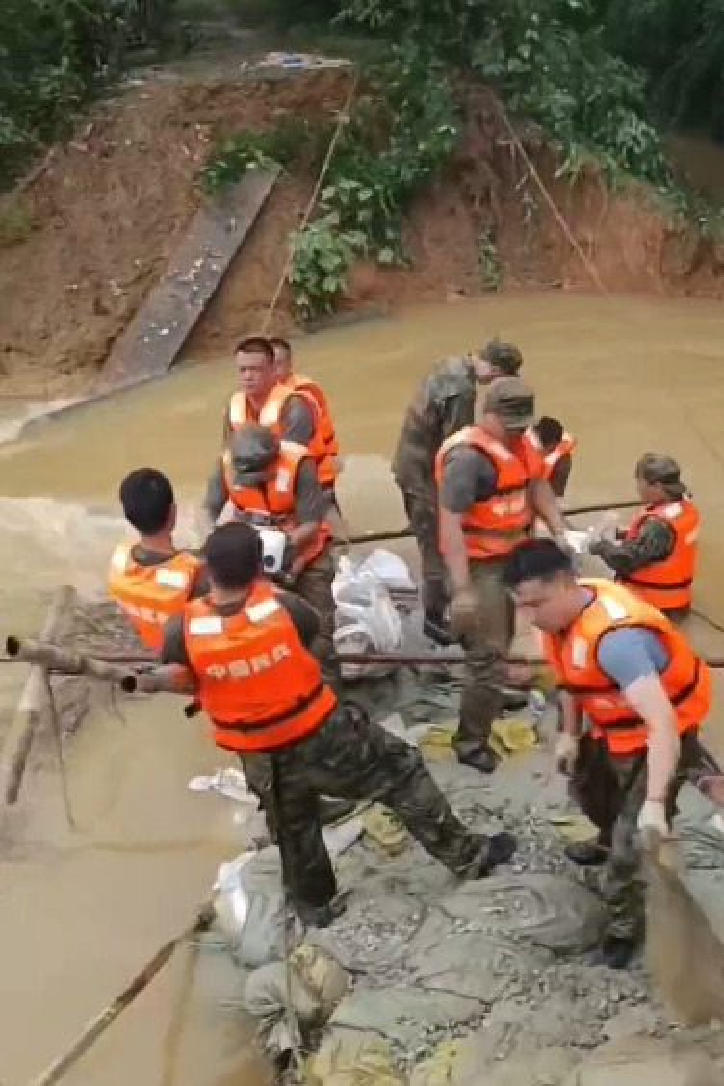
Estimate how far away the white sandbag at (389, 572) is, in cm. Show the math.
Endpoints: (368, 552), (415, 590)
Physical size ≈ 30.6 cm
Apparent size = √((415 − 368)² + (590 − 552)²) = 60 px
Focal length ≈ 1460 px
Distance = focal length × physical size ÷ apparent size = 1460 × 30.6 ÷ 60 = 744.6 cm
